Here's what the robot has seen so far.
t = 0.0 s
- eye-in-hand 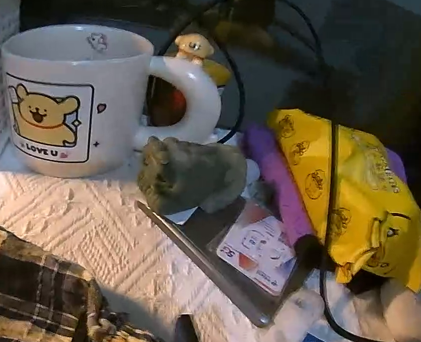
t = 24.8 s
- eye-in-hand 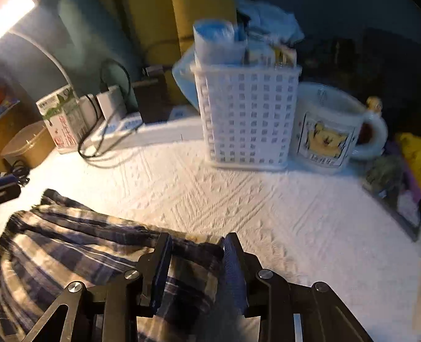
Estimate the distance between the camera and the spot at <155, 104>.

About 24.5 centimeters

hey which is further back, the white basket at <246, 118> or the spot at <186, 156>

The spot at <186, 156>

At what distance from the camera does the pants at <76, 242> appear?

About 11.9 centimeters

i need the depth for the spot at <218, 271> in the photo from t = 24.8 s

About 11.7 centimeters

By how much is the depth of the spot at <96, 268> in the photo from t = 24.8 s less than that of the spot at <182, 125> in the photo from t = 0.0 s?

10.1 centimeters

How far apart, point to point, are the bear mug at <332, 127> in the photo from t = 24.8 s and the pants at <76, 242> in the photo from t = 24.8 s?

About 25.8 centimeters

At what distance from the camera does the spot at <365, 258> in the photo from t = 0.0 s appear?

About 15.0 centimeters

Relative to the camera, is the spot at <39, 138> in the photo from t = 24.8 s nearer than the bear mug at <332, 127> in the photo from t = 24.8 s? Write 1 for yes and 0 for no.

0

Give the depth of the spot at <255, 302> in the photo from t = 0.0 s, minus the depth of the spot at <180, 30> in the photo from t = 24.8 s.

-3.8 centimeters

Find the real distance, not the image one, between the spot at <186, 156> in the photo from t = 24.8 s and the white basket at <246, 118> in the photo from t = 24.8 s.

About 9.9 centimeters

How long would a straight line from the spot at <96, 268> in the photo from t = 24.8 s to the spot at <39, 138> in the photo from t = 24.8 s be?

About 32.9 centimeters

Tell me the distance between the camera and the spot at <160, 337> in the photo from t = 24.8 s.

About 7.4 centimeters

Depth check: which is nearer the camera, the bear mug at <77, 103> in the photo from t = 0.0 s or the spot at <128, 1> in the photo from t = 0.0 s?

The bear mug at <77, 103> in the photo from t = 0.0 s

